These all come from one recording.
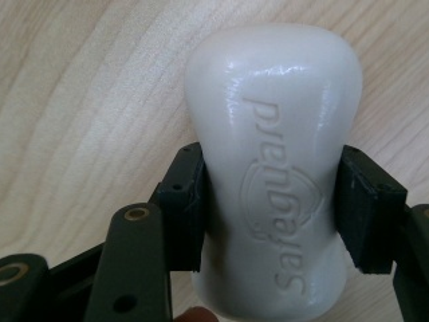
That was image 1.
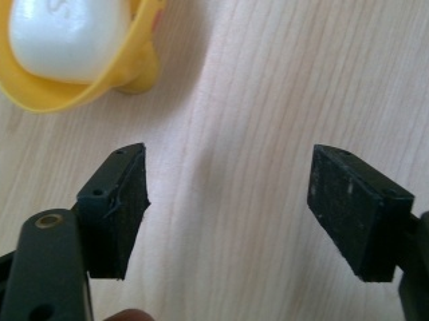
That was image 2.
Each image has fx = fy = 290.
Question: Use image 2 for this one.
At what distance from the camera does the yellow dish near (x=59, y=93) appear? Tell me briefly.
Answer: It's about 0.111 metres away.

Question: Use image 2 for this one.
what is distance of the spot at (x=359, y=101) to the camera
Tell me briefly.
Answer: I'd estimate 0.144 metres.

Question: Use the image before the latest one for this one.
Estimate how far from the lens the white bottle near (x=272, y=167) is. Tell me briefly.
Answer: About 0.069 metres from the camera.

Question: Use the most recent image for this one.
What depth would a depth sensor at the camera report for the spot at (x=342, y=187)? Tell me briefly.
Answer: Somewhere near 0.086 metres.

